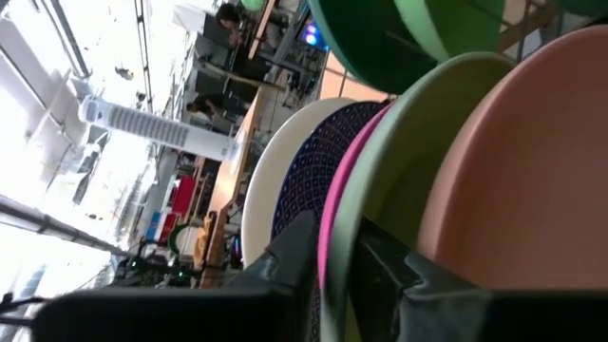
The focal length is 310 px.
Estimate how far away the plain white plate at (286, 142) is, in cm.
26.0
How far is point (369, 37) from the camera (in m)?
0.325
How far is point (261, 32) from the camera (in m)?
3.119
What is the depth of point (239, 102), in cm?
373.5
